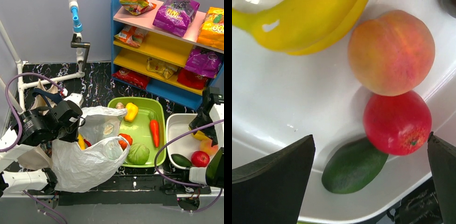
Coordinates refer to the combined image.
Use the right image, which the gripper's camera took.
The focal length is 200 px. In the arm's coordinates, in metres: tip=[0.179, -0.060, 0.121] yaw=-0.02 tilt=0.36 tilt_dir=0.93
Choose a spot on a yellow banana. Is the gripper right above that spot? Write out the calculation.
Yellow banana: pixel (301, 23)
Spot straight below the gripper: (346, 80)
Gap right in the picture ≈ -0.032 m
Gap up in the picture ≈ 0.073 m
Picture right, in the arm's axes = (cos(yaw), sin(yaw)) = (cos(-0.02), sin(-0.02)) = (1.000, -0.020)
Picture up, in the arm's axes = (-sin(yaw), cos(yaw)) = (0.020, 1.000)
Move = gap right × picture right + gap up × picture up = -0.032 × (1.000, -0.020) + 0.073 × (0.020, 1.000) = (-0.031, 0.074) m
Goal = tip + move = (0.179, -0.060) + (-0.031, 0.074) = (0.148, 0.014) m
Distance to move = √((-0.031)² + 0.074²) = 0.080 m
Lined up (within 0.02 m)? 0.080 ≥ 0.02, so no
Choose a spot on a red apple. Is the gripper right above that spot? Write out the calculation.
Red apple: pixel (397, 122)
Spot straight below the gripper: (346, 80)
Gap right in the picture ≈ 0.042 m
Gap up in the picture ≈ -0.021 m
Picture right, in the arm's axes = (cos(yaw), sin(yaw)) = (cos(-0.02), sin(-0.02)) = (1.000, -0.020)
Picture up, in the arm's axes = (-sin(yaw), cos(yaw)) = (0.020, 1.000)
Move = gap right × picture right + gap up × picture up = 0.042 × (1.000, -0.020) + (-0.021) × (0.020, 1.000) = (0.042, -0.022) m
Goal = tip + move = (0.179, -0.060) + (0.042, -0.022) = (0.221, -0.082) m
Distance to move = √(0.042² + (-0.022)²) = 0.047 m
Lined up (within 0.02 m)? 0.047 ≥ 0.02, so no
